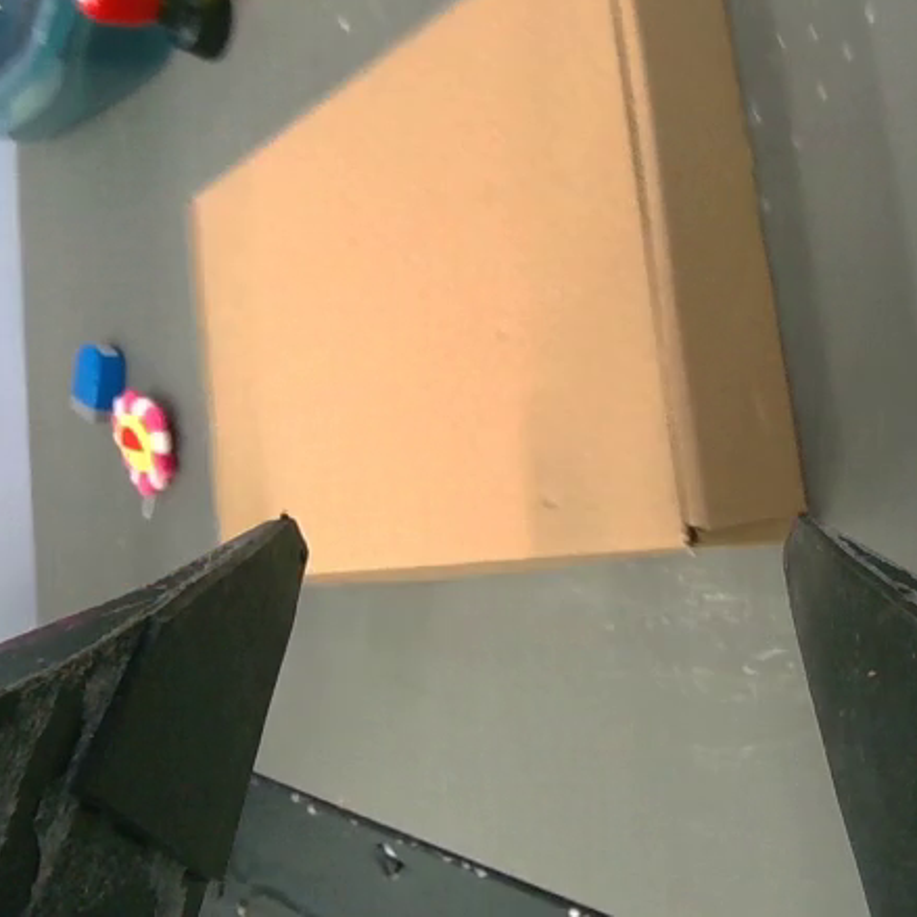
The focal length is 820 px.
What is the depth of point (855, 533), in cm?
24.4
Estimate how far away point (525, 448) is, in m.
0.24
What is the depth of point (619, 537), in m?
0.22
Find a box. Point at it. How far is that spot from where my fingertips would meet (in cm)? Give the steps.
Where the fingertips would meet: pixel (543, 534), depth ≈ 14.9 cm
Box: pixel (491, 347), depth ≈ 25.4 cm
Forward = object depth - fingertip depth = 25.4 - 14.9 = 10.5 cm
Right of the fingertips ≈ -1.9 cm
Down from the fingertips ≈ -4.3 cm
Straight-line distance = √(forward² + right² + down²) = √(10.5² + (-1.9)² + (-4.3)²) = 11.5 cm
